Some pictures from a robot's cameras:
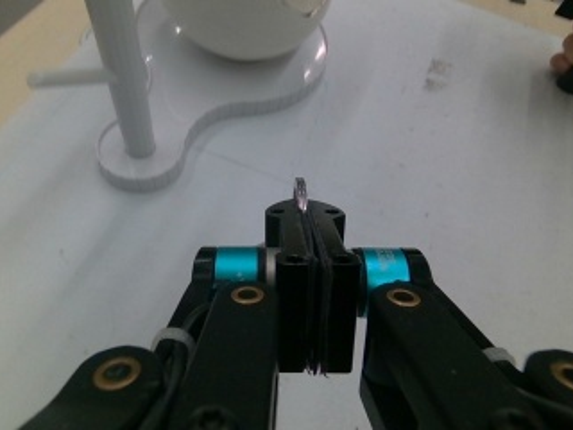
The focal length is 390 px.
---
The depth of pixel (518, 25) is 0.444 metres.
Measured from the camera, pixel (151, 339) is 0.211 metres away.
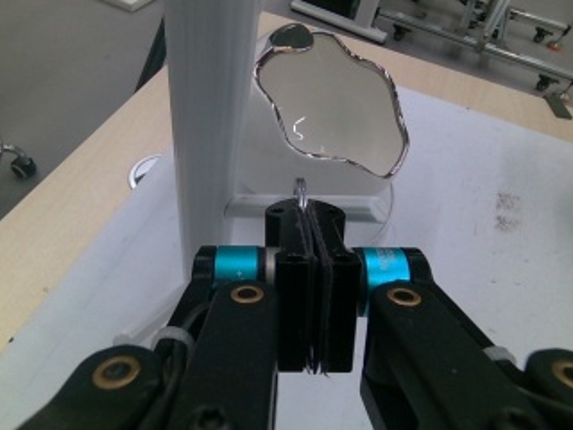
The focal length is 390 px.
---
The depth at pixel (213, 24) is 0.079 metres.
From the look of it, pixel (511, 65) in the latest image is 1.871 metres from the camera.
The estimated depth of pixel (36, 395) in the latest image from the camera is 0.196 metres.
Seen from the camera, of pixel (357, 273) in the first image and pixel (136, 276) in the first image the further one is pixel (136, 276) in the first image.
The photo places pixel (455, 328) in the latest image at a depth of 0.064 metres.
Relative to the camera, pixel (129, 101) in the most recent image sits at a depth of 0.376 metres.
